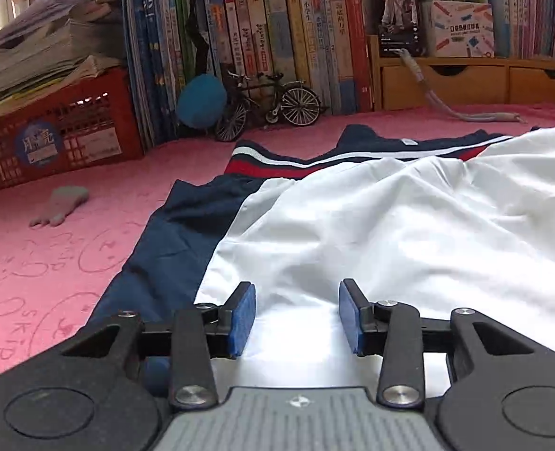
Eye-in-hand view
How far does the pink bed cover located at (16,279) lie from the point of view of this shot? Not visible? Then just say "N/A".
Around 24.8 centimeters

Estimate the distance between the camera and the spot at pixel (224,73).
Around 48.1 centimeters

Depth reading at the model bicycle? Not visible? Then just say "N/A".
Around 48.7 centimeters

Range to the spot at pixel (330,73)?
Around 50.1 centimeters

